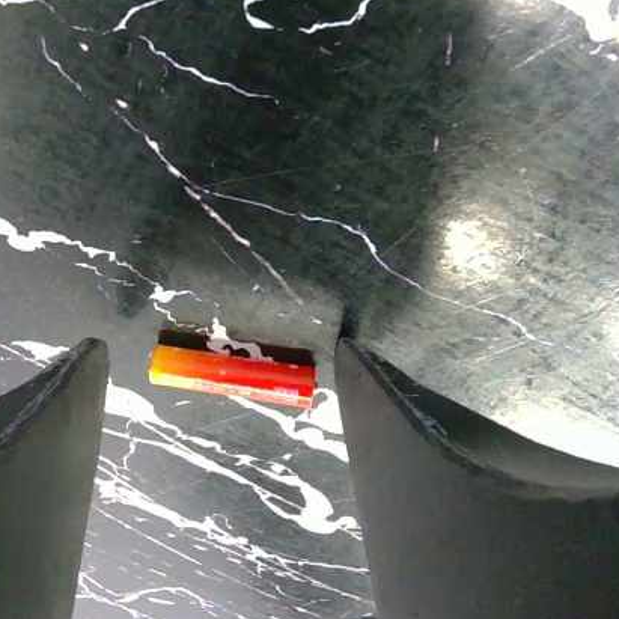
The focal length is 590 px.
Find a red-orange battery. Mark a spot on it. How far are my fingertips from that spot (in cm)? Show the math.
Where the fingertips would meet: pixel (224, 359), depth ≈ 14.9 cm
Red-orange battery: pixel (235, 366), depth ≈ 15.4 cm
Forward = object depth - fingertip depth = 15.4 - 14.9 = 0.5 cm
Right of the fingertips ≈ 0.3 cm
Down from the fingertips ≈ 0.3 cm
Distance = sqrt(forward^2 + right^2 + down^2) = sqrt(0.5^2 + 0.3^2 + 0.3^2) = 0.7 cm
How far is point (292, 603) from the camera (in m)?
0.233
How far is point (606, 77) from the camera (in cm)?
10.4
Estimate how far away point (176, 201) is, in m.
0.133
